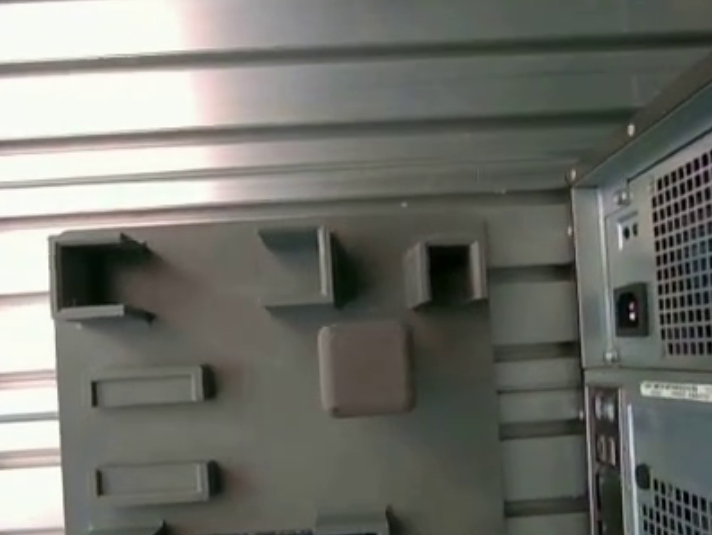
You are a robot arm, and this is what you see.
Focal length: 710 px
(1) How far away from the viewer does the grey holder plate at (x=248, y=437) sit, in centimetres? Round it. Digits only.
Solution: 35
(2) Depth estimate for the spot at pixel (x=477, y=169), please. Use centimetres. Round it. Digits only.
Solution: 37
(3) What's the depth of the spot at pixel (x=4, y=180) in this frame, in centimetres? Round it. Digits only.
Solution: 37
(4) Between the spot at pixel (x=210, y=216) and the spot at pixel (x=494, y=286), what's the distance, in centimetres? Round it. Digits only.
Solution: 15
